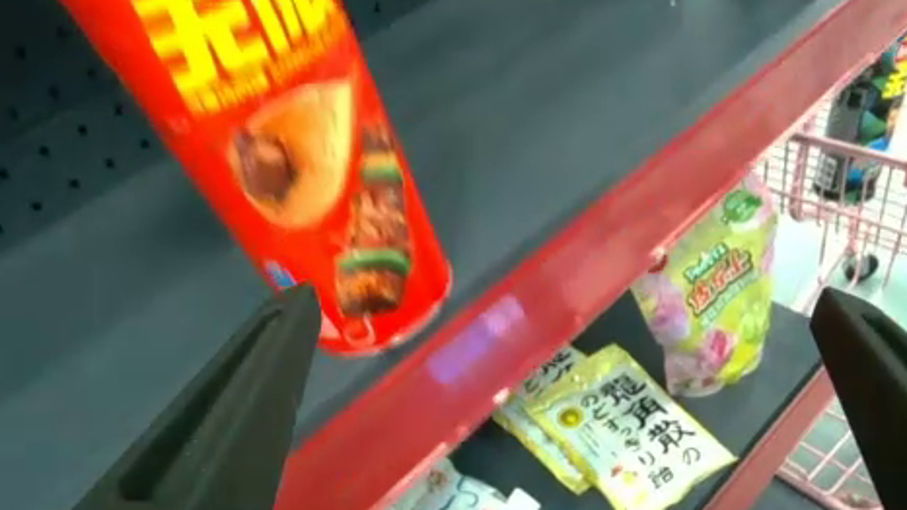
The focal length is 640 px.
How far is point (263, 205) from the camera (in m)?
0.200
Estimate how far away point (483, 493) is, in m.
0.625
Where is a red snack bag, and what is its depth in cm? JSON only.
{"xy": [226, 45], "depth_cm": 17.0}
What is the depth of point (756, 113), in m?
0.322
